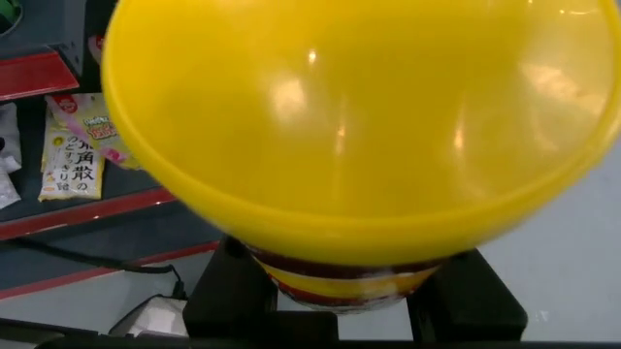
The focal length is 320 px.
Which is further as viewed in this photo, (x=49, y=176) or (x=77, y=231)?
(x=77, y=231)

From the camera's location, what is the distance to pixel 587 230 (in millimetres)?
1181

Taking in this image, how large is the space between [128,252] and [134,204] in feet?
1.429

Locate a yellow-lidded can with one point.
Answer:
(359,115)

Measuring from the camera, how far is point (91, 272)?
111.6 cm

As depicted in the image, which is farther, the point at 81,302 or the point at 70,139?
the point at 81,302

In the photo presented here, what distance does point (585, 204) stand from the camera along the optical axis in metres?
1.214

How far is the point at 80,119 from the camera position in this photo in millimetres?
622

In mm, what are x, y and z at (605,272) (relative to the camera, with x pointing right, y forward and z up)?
(1049, 1134, -336)

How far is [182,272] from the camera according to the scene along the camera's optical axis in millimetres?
1120

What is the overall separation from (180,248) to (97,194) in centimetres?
42.4

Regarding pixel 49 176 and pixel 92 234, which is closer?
pixel 49 176

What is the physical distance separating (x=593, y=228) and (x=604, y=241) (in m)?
0.054

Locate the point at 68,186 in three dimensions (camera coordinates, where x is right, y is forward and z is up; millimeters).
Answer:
(-529, 719, -22)

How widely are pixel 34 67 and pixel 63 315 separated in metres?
1.064

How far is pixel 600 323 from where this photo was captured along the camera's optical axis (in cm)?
108.3

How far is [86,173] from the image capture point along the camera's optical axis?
72.9cm

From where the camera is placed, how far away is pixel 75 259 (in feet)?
3.602
